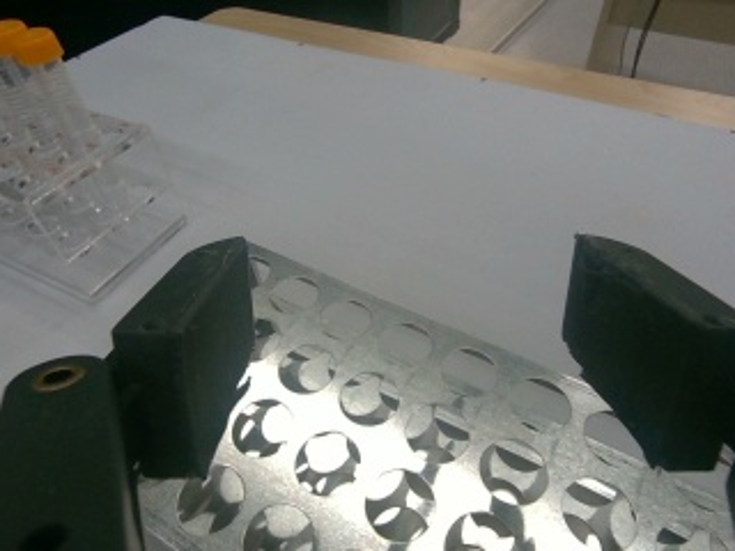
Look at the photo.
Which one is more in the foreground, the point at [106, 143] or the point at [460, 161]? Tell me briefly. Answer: The point at [106, 143], I think.
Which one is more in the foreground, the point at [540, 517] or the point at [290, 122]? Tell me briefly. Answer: The point at [540, 517], I think.
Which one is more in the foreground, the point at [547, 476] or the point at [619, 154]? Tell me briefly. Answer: The point at [547, 476], I think.
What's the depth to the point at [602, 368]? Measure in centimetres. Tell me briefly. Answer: I'd estimate 9.2 cm.
